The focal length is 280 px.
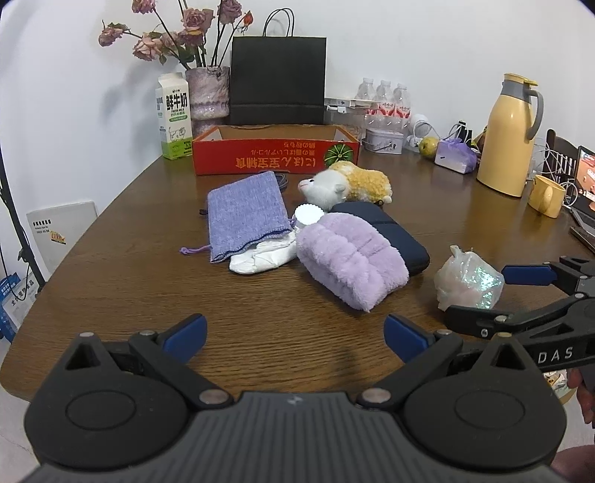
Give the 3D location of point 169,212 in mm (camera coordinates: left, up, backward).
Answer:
(187, 53, -376)

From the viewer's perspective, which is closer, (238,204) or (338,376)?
(338,376)

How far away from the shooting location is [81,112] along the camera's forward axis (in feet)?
2.080

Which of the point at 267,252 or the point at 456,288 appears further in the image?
the point at 267,252

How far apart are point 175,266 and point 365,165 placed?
49.2cm

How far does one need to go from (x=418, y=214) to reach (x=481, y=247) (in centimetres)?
11.1

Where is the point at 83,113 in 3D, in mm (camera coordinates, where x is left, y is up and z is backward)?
(708, 449, -640)

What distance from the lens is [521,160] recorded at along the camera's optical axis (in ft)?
1.568

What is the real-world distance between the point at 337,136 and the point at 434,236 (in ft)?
1.407

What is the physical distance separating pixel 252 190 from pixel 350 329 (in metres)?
0.218

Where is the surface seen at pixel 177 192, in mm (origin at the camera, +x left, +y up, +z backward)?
(204, 97, -442)

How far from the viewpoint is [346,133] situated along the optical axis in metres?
0.584

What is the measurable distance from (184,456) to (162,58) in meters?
0.742

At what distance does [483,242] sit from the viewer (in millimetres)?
333

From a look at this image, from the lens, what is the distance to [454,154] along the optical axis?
0.631 metres

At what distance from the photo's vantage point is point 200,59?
553 mm

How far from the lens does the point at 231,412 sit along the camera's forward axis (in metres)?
0.053

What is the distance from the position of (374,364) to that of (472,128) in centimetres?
105.8

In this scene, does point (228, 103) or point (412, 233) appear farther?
point (228, 103)

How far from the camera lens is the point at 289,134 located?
68.1 centimetres

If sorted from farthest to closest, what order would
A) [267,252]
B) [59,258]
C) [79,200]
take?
[59,258]
[79,200]
[267,252]

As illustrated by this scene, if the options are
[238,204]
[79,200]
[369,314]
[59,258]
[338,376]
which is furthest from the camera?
[59,258]

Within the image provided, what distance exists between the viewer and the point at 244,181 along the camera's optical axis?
0.358m
